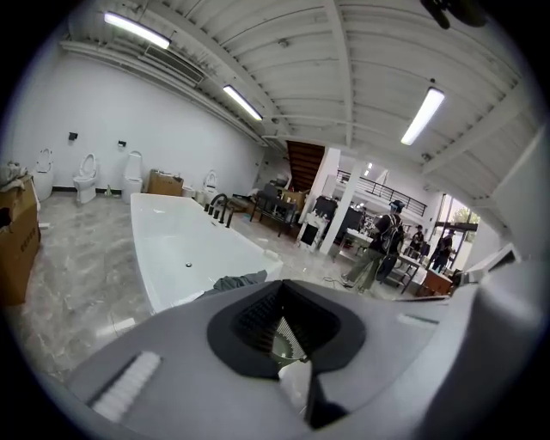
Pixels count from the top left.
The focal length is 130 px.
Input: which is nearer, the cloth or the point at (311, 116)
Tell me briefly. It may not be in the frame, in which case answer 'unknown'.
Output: The cloth, I think.
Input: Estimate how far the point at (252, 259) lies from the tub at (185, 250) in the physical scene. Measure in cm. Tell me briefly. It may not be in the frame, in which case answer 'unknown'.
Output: ~82 cm
